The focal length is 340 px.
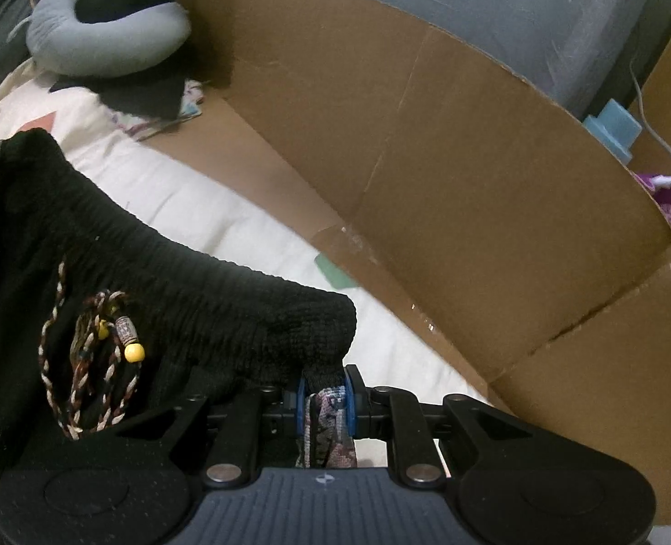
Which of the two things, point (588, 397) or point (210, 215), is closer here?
point (588, 397)

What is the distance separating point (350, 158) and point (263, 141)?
0.521ft

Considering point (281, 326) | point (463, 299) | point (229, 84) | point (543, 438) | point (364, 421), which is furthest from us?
point (229, 84)

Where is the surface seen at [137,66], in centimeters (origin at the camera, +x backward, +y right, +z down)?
(-33.3, -25.6, -27.9)

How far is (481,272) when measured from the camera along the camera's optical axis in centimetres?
24.6

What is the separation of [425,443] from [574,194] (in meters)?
0.182

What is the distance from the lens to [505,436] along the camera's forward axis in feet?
0.228

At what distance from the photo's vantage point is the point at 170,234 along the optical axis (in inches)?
10.84

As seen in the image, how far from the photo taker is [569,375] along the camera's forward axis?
0.198m

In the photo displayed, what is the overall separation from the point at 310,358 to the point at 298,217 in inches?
9.43

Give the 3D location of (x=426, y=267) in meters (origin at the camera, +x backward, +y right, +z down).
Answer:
(-0.292, 0.080, -0.005)

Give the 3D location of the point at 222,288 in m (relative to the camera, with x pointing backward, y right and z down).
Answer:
(-0.144, -0.049, 0.006)

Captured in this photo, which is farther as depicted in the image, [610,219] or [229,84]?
[229,84]

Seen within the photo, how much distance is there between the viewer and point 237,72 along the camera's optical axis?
0.410m

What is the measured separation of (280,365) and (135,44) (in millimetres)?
448

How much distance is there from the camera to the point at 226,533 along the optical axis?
3.9 centimetres

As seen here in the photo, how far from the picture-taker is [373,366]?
0.833 ft

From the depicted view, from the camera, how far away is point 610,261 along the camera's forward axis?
0.156 m

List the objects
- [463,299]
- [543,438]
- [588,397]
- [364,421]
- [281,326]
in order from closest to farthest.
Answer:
[543,438]
[364,421]
[281,326]
[588,397]
[463,299]

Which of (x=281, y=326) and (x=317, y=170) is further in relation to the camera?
(x=317, y=170)

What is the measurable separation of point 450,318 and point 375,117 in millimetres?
187

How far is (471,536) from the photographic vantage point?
0.039m

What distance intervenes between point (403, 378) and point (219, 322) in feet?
0.541
